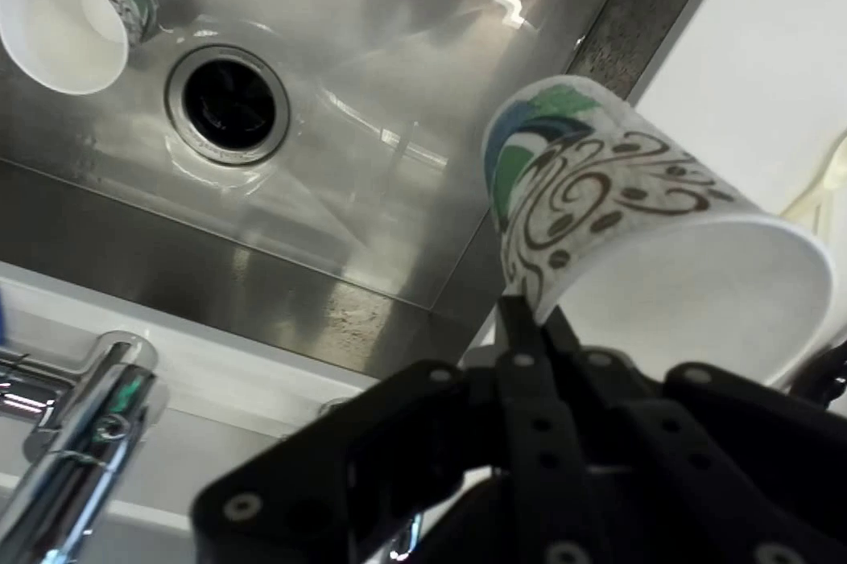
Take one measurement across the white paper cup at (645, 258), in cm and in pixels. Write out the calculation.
Physical size ≈ 12.7 cm
Endpoints: (484, 142), (792, 363)
Size in pixels = √((792 − 484)² + (363 − 142)²) = 379 px
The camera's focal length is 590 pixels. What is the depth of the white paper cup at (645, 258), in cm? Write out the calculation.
Distance from the camera = focal length × physical size ÷ size in pixels = 590 × 12.7 ÷ 379 = 19.8 cm
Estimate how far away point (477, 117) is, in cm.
59.6
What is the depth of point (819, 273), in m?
0.150
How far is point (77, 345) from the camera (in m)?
0.508
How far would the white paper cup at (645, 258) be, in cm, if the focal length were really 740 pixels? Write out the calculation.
Distance from the camera = focal length × physical size ÷ size in pixels = 740 × 12.7 ÷ 379 = 24.8 cm
